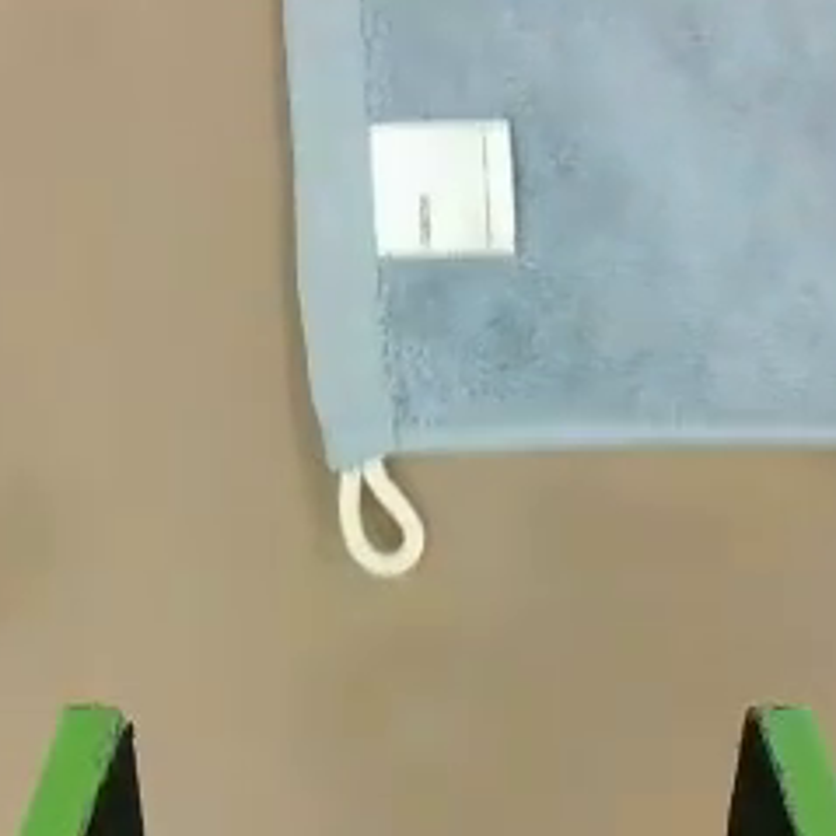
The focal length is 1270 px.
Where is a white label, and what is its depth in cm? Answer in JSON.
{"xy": [442, 176], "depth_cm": 29.5}
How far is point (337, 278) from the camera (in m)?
0.303
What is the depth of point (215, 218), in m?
0.300
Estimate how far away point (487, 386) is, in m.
0.312
